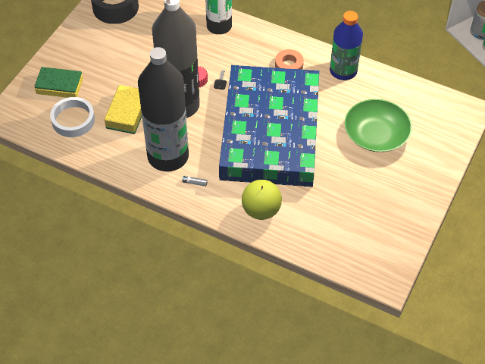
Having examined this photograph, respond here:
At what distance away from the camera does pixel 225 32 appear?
7.248 ft

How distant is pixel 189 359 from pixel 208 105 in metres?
0.820

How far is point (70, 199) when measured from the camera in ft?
9.461

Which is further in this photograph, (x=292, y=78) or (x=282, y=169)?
(x=292, y=78)

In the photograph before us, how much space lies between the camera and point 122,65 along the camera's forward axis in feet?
7.063

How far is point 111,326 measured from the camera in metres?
2.636

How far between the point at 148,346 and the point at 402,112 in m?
1.017

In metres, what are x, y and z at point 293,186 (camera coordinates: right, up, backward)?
(0.106, -0.010, -1.960)

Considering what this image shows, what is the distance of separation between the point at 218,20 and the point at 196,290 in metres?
0.865

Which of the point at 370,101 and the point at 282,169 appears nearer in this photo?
the point at 282,169

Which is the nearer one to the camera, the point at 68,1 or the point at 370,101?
the point at 370,101

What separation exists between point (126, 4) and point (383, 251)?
0.839 m

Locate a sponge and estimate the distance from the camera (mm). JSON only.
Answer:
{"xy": [124, 111], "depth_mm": 2034}

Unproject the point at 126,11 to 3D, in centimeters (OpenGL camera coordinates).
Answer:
(-27.1, 39.6, -220.9)

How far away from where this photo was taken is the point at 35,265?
274.8 centimetres

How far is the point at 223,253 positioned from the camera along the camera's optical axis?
277.4cm

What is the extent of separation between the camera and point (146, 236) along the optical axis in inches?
110.48

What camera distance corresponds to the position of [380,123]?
205.3 centimetres
